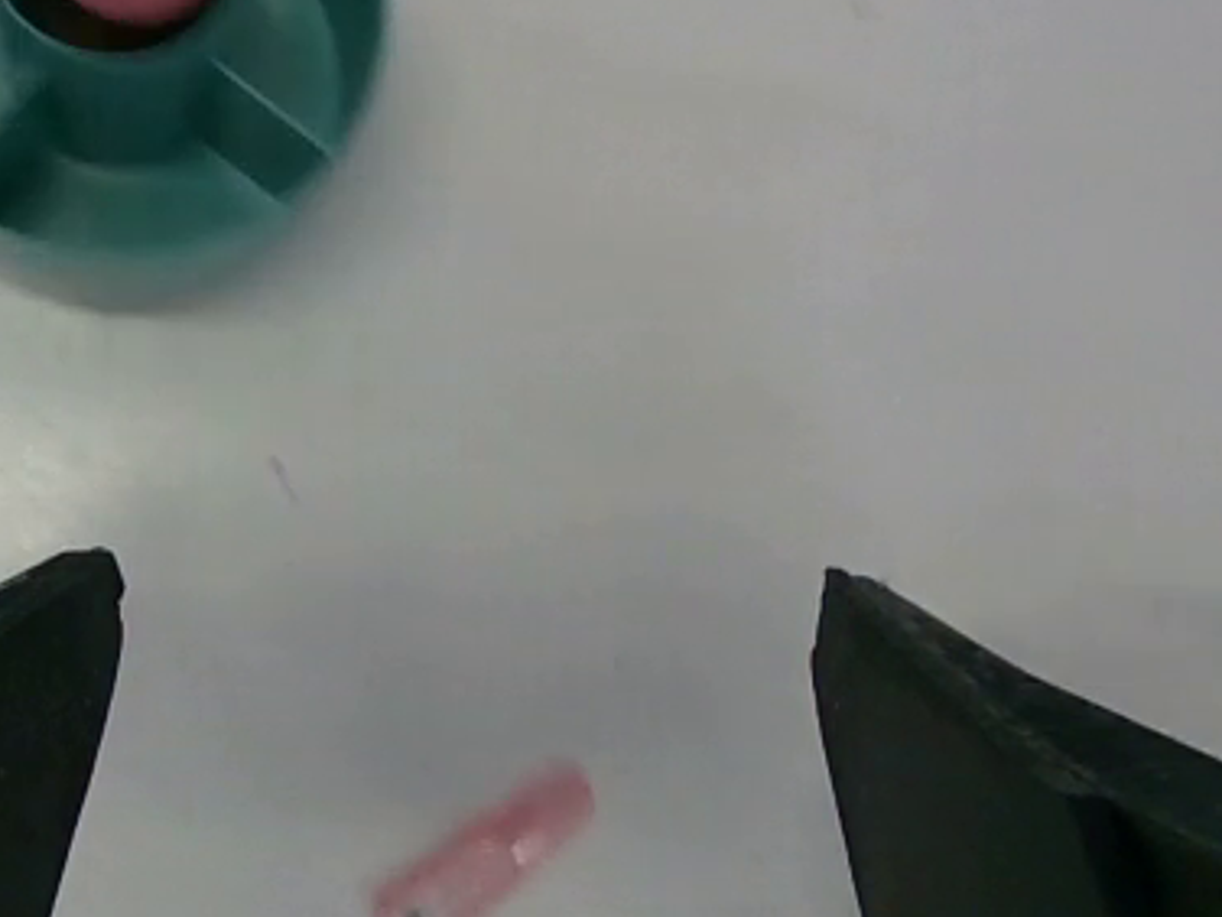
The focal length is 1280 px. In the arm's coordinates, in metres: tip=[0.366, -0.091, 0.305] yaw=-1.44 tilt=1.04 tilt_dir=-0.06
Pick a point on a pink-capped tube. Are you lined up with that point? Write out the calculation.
Pink-capped tube: pixel (433, 899)
Spot straight below the gripper: (217, 602)
Gap right in the image ≈ 0.074 m
Gap up in the image ≈ -0.097 m
Image right, in the arm's axes = (cos(yaw), sin(yaw)) = (cos(-1.44), sin(-1.44)) = (0.130, -0.991)
Image up, in the arm's axes = (-sin(yaw), cos(yaw)) = (0.991, 0.130)
Move = gap right × image right + gap up × image up = 0.074 × (0.130, -0.991) + (-0.097) × (0.991, 0.130) = (-0.087, -0.086) m
Goal = tip + move = (0.366, -0.091) + (-0.087, -0.086) = (0.279, -0.177) m
Distance to move = √((-0.087)² + (-0.086)²) = 0.122 m
Lined up (within 0.02 m)? 0.122 ≥ 0.02, so no
